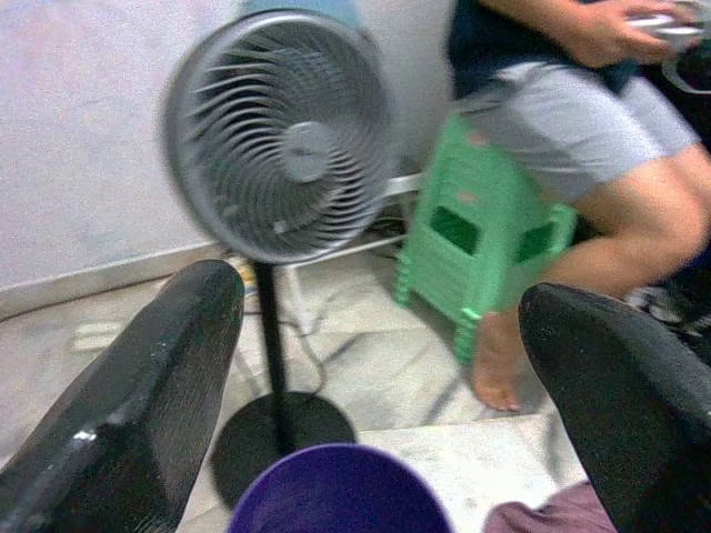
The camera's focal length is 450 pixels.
Query: How much depth separates the surface at (346, 232) from the surface at (274, 421)?
Result: 11.3 in.
Query: What's the range from the camera to the surface at (579, 19)?
Result: 27.4 in.
Query: What's the z-distance of the surface at (657, 219) from the camera?
Result: 27.8 in.
Query: Is the surface at (269, 297) less than 20 in from the camera? Yes or no?
Result: No.
Query: Please tell me the depth of the surface at (313, 241) as seen from the camera.
Result: 20.8 in.
